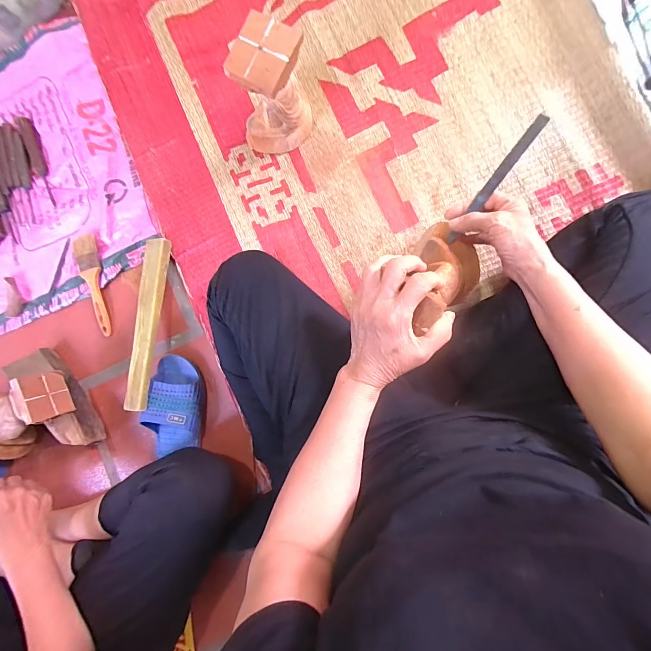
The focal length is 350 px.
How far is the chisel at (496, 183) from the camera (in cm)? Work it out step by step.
Edges: (545, 115), (448, 243)
Physical span across the line of sight ≈ 19.2 cm
Span in pixels = √((545 − 448)² + (243 − 115)²) = 161 px
Distance = focal length × physical span ÷ span in pixels = 350 × 19.2 ÷ 161 = 41.7 cm
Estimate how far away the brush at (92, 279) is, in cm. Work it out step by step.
Edges: (81, 235), (105, 336)
Physical span across the line of sight ≈ 18.4 cm
Span in pixels = √((105 − 81)² + (336 − 235)²) = 104 px
Distance = focal length × physical span ÷ span in pixels = 350 × 18.4 ÷ 104 = 61.9 cm
